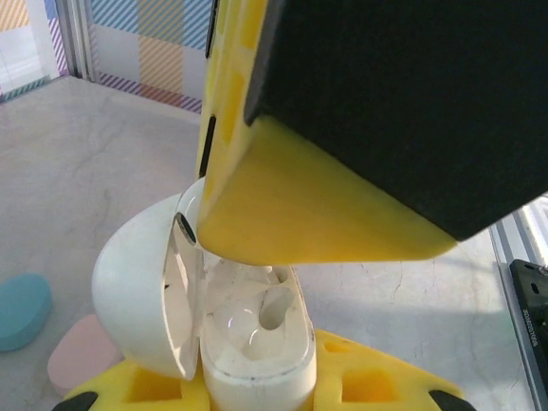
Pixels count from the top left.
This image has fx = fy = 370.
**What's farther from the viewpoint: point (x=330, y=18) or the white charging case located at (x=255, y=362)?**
The white charging case located at (x=255, y=362).

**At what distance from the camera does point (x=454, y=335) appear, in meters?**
About 0.354 meters.

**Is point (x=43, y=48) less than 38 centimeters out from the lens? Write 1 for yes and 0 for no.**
0

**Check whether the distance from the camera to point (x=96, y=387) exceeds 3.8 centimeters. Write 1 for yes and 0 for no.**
1

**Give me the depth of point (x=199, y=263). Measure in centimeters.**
About 7.9 centimeters.

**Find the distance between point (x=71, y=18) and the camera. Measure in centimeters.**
About 63.5 centimeters.

